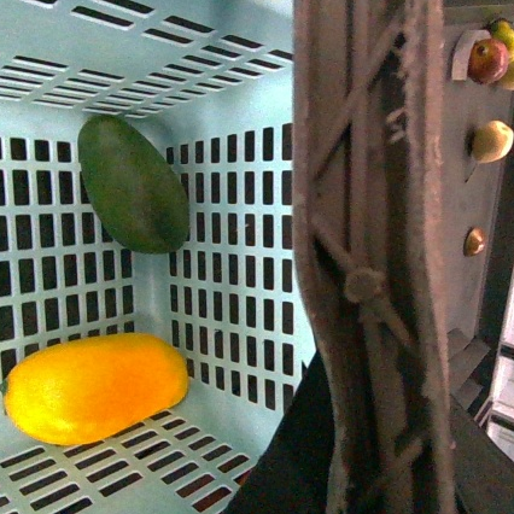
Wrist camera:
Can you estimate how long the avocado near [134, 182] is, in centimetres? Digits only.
9.8
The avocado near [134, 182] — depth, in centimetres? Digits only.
30.4
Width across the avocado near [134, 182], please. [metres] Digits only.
0.056
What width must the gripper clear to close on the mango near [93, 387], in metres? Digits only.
0.065
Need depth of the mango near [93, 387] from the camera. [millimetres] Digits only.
298
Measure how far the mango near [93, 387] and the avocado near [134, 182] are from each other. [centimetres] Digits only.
13.1
